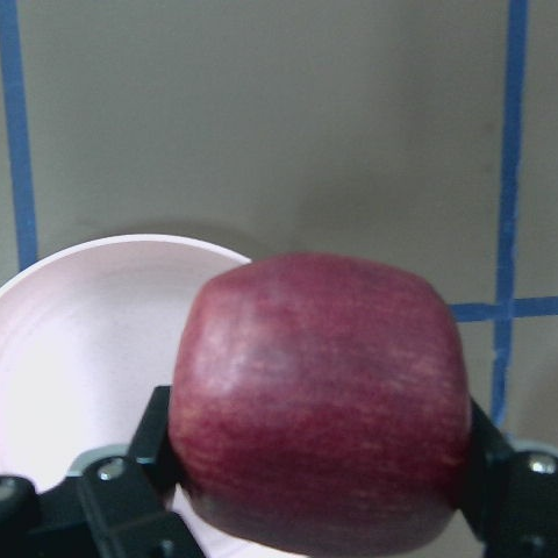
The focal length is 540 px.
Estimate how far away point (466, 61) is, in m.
0.265
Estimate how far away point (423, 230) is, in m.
0.276
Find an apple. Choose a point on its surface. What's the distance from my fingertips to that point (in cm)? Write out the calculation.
Where the fingertips would meet: pixel (306, 409), depth ≈ 15.9 cm
Apple: pixel (319, 419), depth ≈ 11.5 cm
Ahead = object depth - fingertip depth = 11.5 - 15.9 = -4.4 cm
Right of the fingertips ≈ -0.1 cm
Down from the fingertips ≈ -0.9 cm
Total distance = √(ahead² + right² + down²) = √((-4.4)² + (-0.1)² + (-0.9)²) = 4.5 cm
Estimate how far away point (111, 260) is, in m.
0.250
